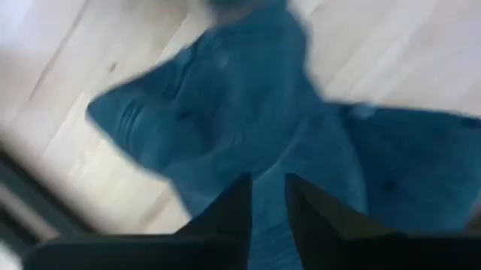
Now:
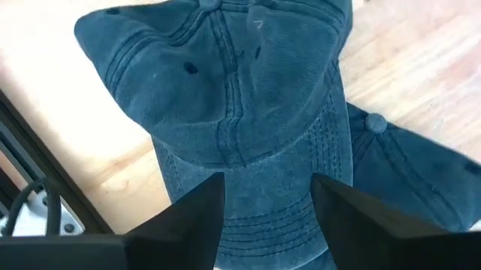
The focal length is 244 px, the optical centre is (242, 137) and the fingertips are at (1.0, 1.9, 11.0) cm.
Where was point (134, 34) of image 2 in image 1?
[130, 104]
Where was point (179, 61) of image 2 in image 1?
[172, 113]
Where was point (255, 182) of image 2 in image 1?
[265, 194]
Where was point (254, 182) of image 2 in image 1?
[265, 194]
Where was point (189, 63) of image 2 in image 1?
[181, 112]
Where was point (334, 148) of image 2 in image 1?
[329, 144]
